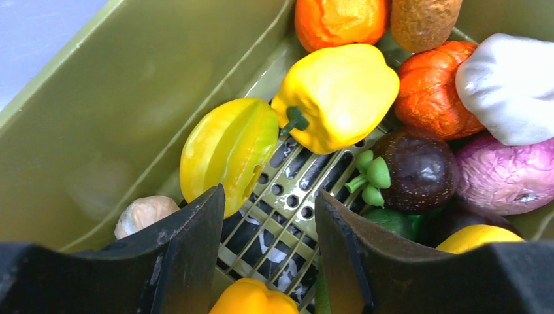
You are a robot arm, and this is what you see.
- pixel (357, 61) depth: 19.4 cm
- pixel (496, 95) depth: 17.1 cm
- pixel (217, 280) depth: 22.4 cm
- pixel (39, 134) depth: 10.4 cm
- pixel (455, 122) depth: 20.0 cm
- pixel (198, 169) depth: 18.5 cm
